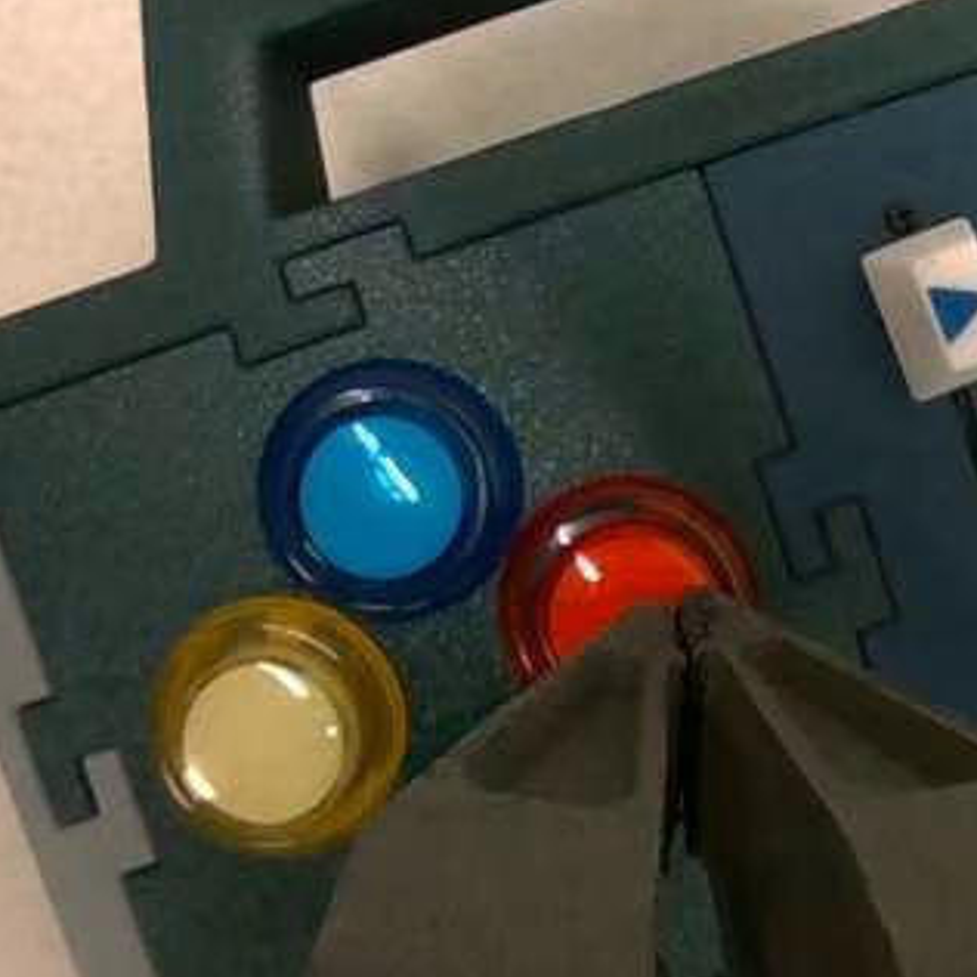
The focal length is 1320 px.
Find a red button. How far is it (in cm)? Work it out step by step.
Position in the image: (622, 545)
Opposite edges: (501, 603), (717, 520)
Apparent span = sqrt((717 - 501)**2 + (603 - 520)**2) = 231 px
Physical span ~ 2.9 cm
Distance = focal length * physical span / apparent span = 1320 * 2.9 / 231 = 16.6 cm
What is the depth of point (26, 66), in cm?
25.0
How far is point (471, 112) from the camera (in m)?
0.254
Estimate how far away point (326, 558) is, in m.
0.158
